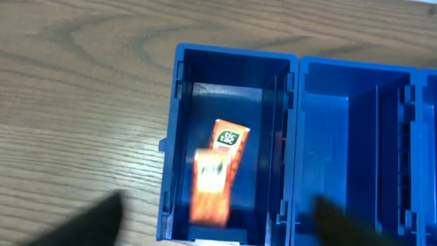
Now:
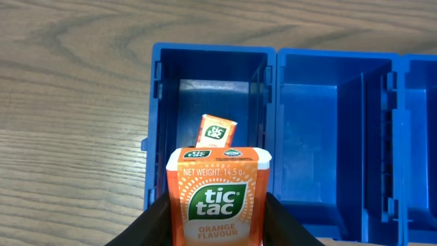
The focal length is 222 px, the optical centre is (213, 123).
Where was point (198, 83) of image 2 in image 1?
[211, 87]
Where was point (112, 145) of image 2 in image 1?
[119, 146]
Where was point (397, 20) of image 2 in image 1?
[406, 38]
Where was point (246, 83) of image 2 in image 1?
[260, 90]
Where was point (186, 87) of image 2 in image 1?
[199, 91]
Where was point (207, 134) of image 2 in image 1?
[219, 140]
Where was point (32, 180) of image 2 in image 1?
[33, 179]
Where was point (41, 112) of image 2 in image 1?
[48, 109]
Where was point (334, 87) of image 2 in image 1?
[346, 98]
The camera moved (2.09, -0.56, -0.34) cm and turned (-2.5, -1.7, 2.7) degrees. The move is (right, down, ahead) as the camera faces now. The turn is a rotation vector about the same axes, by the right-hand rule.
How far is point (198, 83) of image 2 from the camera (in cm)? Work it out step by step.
Same point in image 1: (211, 87)
Lens distortion: small
Without the rotation = (211, 87) rotated by (2.5, 1.7, -2.7) degrees = (216, 77)
Parallax in x = 216 - 198 = 18 px
Pixels from centre = 216 - 213 = 3 px
Depth = (focal length * move right - pixels from centre * move ahead) / parallax = (222 * 2.09 - 3 * (-0.34)) / 18 = (463.98 - (-1.02)) / 18 = 465 / 18 = 25.8 cm
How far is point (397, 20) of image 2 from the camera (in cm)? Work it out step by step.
Same point in image 1: (406, 38)
Lens distortion: small
Without the rotation = (406, 38) rotated by (2.5, 1.7, -2.7) degrees = (417, 15)
Parallax in x = 417 - 397 = 20 px
Pixels from centre = 417 - 213 = 204 px
Depth = (focal length * move right - pixels from centre * move ahead) / parallax = (222 * 2.09 - 204 * (-0.34)) / 20 = (463.98 - (-69.36)) / 20 = 533.34 / 20 = 26.7 cm
